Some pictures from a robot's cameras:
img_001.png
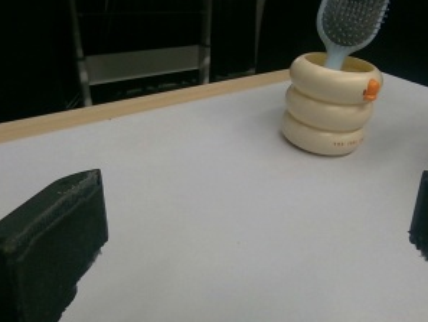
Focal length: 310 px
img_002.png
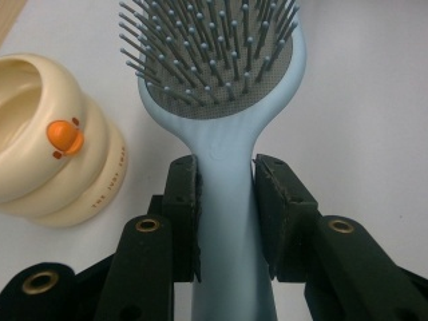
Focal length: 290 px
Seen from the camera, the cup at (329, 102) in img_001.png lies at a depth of 32.3cm.
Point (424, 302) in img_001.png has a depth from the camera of 20.9cm.
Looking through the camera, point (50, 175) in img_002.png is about 16.5cm away.
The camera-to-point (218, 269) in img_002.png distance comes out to 7.7cm.
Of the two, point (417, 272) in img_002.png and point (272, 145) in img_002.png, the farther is point (272, 145) in img_002.png.
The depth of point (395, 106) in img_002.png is 23.0cm.
